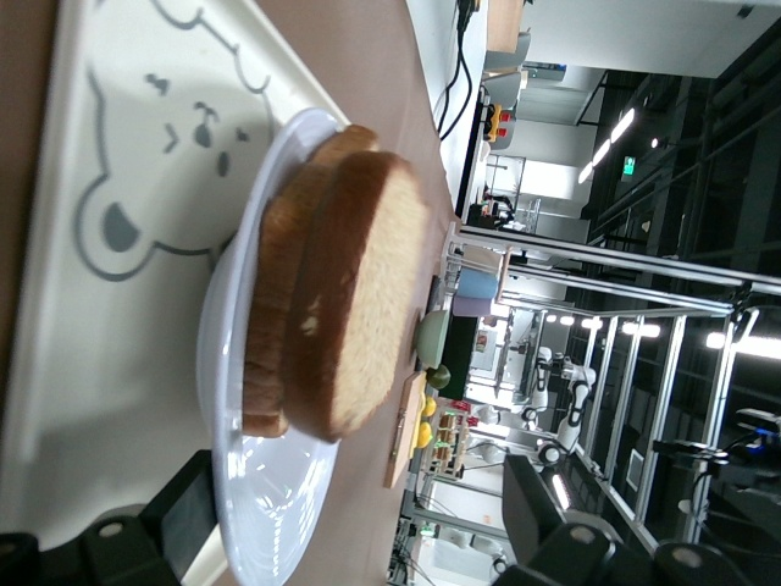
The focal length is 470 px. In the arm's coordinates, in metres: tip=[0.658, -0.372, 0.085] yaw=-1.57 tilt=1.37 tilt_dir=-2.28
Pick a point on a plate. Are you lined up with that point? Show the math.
Plate: at (270, 481)
Going straight down, the gripper lands at: (138, 421)
Offset right in the image ≈ 0.014 m
Offset up in the image ≈ -0.062 m
Image right, in the arm's axes = (cos(yaw), sin(yaw)) = (cos(-1.57), sin(-1.57)) = (0.001, -1.000)
Image up, in the arm's axes = (-sin(yaw), cos(yaw)) = (1.000, 0.001)
Move = offset right × image right + offset up × image up = 0.014 × (0.001, -1.000) + (-0.062) × (1.000, 0.001) = (-0.062, -0.014) m
Target = tip + move = (0.658, -0.372) + (-0.062, -0.014) = (0.596, -0.386) m
Length of the move = √((-0.062)² + (-0.014)²) = 0.064 m
Lined up (within 0.02 m)? 0.064 ≥ 0.02, so no
